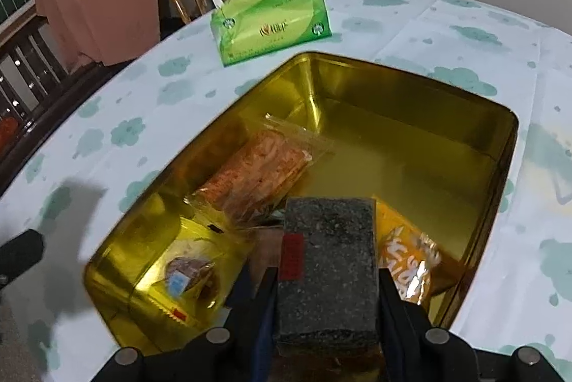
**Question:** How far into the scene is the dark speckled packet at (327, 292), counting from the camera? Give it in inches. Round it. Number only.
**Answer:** 4

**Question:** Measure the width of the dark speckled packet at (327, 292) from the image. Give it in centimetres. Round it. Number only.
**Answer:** 3

